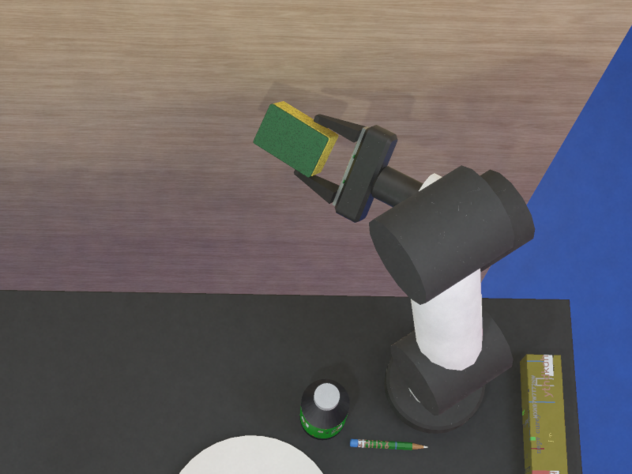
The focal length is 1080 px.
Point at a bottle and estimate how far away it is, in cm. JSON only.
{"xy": [324, 409], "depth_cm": 127.7}
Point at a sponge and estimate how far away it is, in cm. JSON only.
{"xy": [295, 138], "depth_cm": 131.7}
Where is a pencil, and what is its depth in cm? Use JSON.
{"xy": [385, 445], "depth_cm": 138.7}
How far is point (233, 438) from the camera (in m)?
1.38
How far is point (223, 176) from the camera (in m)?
1.69
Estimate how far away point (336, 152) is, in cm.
160.1
